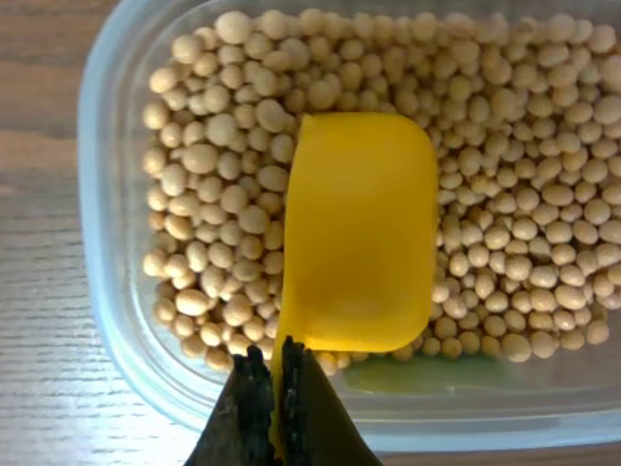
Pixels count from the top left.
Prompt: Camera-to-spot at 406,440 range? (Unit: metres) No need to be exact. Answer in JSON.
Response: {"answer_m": 0.12}

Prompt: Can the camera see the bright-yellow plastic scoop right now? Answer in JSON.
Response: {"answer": true}

